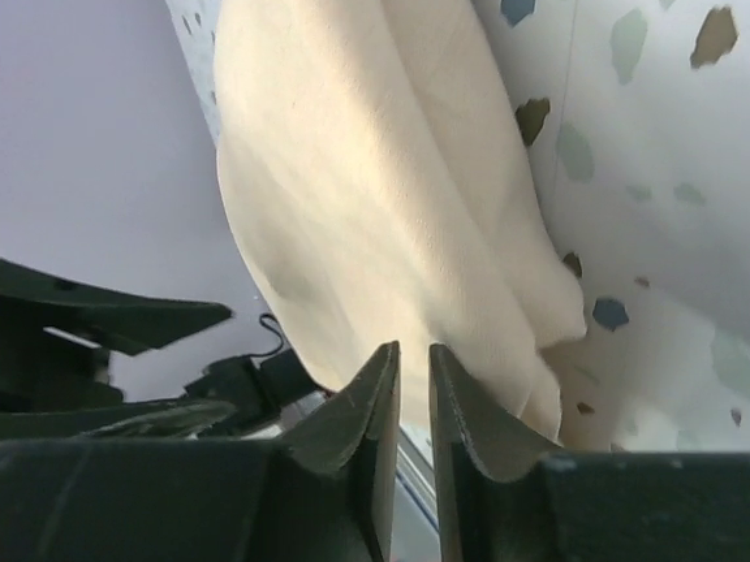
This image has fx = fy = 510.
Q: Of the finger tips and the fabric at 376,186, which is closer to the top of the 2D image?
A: The fabric at 376,186.
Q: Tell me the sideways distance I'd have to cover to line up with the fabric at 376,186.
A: Left 0.4 in.
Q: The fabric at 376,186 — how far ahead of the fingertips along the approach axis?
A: 0.9 in.
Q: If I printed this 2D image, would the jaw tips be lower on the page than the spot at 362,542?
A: No.
